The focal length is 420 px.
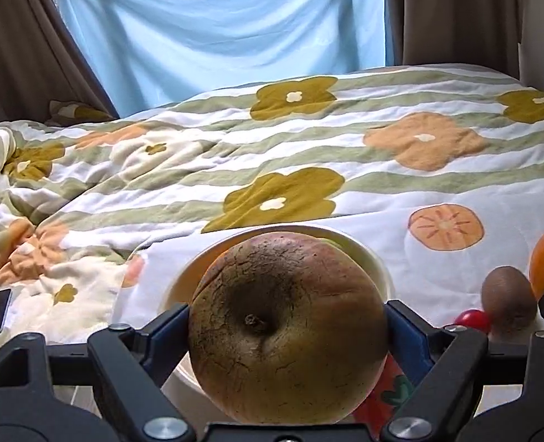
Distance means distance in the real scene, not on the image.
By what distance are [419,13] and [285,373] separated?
5.055 feet

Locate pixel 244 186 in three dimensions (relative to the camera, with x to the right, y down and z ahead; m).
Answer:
(-0.060, -0.075, 0.916)

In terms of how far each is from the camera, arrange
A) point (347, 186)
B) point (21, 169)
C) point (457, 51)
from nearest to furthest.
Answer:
1. point (347, 186)
2. point (21, 169)
3. point (457, 51)

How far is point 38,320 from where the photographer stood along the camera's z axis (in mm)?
665

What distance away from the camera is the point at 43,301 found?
2.362 ft

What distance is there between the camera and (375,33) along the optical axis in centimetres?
152.8

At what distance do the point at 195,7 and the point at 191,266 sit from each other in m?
1.398

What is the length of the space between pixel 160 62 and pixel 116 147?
62.2 cm

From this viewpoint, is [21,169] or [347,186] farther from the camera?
[21,169]

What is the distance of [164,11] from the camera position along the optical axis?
1.456 meters

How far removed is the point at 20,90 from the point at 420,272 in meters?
1.751

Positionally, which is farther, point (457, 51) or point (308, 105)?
point (457, 51)

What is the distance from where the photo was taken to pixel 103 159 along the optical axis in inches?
43.44

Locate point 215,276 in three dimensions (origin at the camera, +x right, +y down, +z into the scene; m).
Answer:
(-0.019, 0.019, 0.138)

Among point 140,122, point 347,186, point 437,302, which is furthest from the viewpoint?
point 140,122

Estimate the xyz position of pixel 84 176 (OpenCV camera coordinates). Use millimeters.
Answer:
(-522, -123, 1068)

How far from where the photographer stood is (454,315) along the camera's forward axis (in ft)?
1.071

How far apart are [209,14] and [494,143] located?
1162mm

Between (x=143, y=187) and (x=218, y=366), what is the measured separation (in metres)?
0.928

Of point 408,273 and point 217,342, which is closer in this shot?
point 217,342

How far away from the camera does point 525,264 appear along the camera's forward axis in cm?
35.0

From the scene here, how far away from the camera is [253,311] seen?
12.7 centimetres

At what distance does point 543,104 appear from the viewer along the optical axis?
3.087 feet
